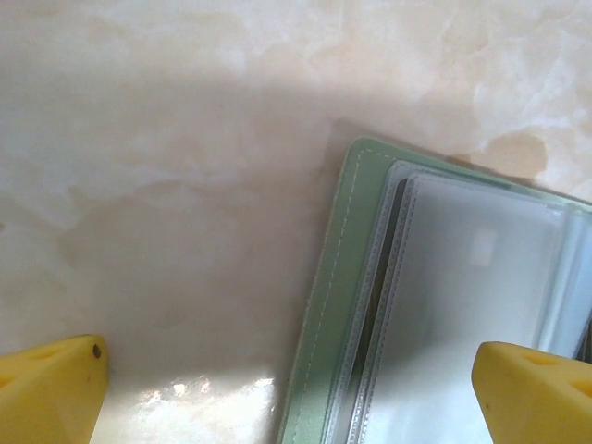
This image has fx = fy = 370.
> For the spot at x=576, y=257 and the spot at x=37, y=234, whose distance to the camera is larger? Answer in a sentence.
The spot at x=576, y=257 sits farther back.
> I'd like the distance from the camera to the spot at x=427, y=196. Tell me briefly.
Maybe 10.3 cm.
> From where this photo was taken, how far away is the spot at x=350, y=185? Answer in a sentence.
It's about 10.1 cm away.
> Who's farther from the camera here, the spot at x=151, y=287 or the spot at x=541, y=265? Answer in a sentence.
I think the spot at x=541, y=265.
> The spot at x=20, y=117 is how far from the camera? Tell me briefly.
Approximately 8.4 cm.
